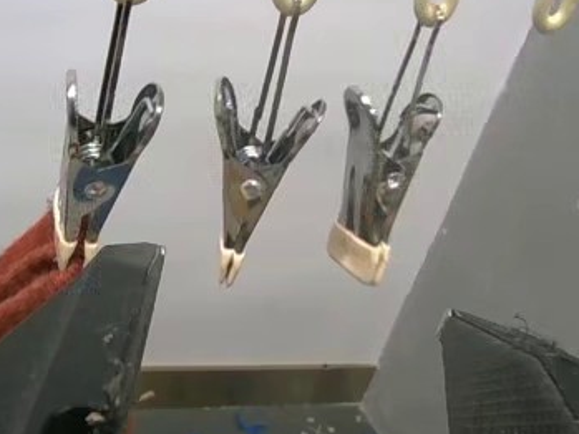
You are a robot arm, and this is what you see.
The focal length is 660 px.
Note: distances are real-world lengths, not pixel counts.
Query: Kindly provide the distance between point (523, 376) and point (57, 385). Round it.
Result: My estimate is 2 inches.
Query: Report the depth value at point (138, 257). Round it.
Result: Estimated at 3 inches.
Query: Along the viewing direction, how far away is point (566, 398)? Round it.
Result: Close to 3 inches.
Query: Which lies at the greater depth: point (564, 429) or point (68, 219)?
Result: I'd go with point (68, 219).
